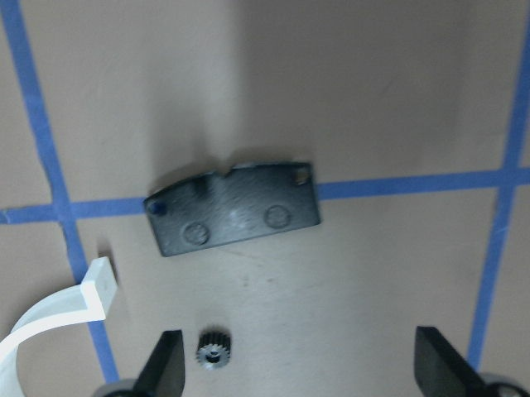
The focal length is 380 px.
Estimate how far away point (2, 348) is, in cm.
21.3
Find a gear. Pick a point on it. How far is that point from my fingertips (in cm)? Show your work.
Where the fingertips would meet: at (296, 337), depth ~ 16.0 cm
Gear: at (214, 343), depth ~ 23.4 cm
Ahead = object depth - fingertip depth = 23.4 - 16.0 = 7.4 cm
Right of the fingertips ~ -4.5 cm
Down from the fingertips ~ 3.0 cm
Total distance = sqrt(ahead**2 + right**2 + down**2) = sqrt(7.4**2 + (-4.5)**2 + 3.0**2) = 9.2 cm
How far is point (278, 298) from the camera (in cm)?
23.5
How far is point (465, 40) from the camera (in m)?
0.182
